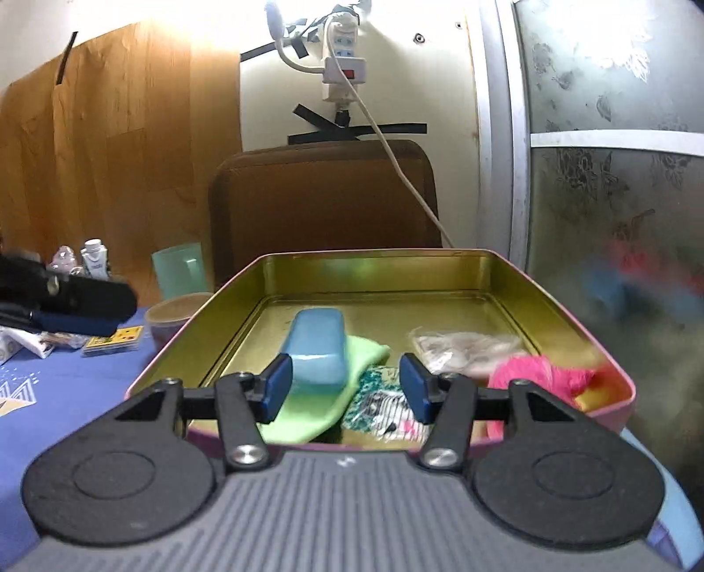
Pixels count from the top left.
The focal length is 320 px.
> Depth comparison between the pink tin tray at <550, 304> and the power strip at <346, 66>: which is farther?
the power strip
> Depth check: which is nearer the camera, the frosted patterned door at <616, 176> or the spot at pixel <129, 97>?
the frosted patterned door at <616, 176>
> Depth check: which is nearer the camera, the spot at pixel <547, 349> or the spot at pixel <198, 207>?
the spot at pixel <547, 349>
